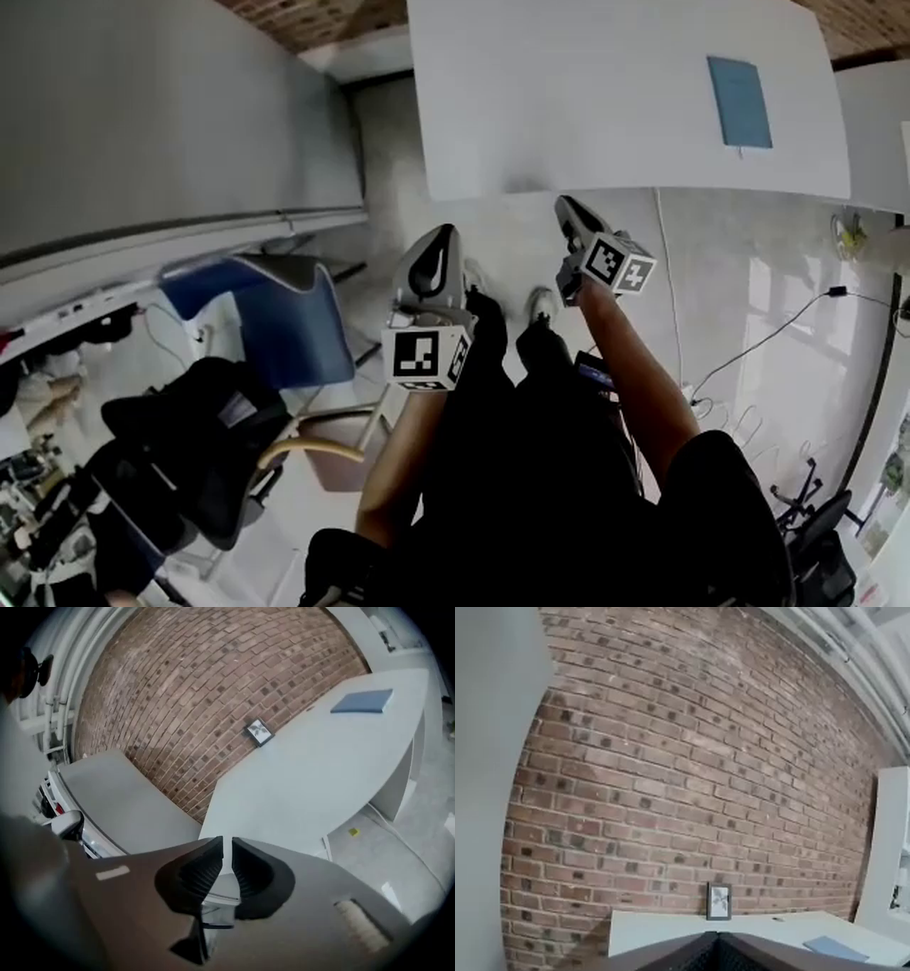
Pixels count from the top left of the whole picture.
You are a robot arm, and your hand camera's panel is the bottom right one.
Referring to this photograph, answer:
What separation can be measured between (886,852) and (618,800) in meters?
1.76

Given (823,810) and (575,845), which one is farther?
(823,810)

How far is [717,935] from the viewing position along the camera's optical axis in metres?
0.09

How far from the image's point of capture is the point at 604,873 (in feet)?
2.09

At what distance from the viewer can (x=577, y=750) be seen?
67.1 cm

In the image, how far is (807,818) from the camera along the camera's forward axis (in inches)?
37.37

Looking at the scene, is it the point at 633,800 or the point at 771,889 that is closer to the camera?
the point at 633,800

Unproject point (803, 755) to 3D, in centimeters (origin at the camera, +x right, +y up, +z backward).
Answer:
(64.7, 20.7, -98.7)

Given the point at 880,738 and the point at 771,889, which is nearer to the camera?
the point at 771,889

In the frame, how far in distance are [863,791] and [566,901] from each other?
192.7 centimetres

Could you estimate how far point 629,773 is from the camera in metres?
0.71

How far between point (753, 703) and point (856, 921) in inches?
67.45

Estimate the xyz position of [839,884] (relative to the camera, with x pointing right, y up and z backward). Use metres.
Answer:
(1.076, -0.615, -1.004)

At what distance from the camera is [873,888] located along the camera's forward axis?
943 mm

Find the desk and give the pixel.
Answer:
(672, 930)

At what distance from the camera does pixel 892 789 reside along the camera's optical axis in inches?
41.68

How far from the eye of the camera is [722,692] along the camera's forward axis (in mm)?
870

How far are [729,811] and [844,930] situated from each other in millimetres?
822
